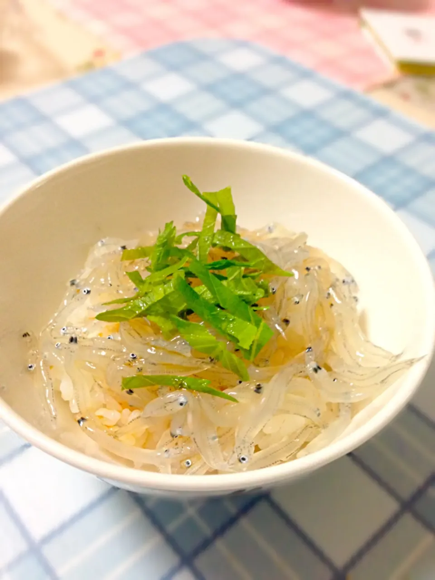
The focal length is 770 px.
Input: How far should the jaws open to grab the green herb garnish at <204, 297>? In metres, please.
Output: 0.050
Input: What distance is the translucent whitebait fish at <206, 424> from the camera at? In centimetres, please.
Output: 18.2
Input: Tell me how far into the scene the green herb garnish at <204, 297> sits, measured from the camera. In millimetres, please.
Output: 191
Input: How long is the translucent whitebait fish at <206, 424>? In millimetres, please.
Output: 96
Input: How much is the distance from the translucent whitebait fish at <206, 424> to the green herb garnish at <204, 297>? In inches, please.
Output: 1.2
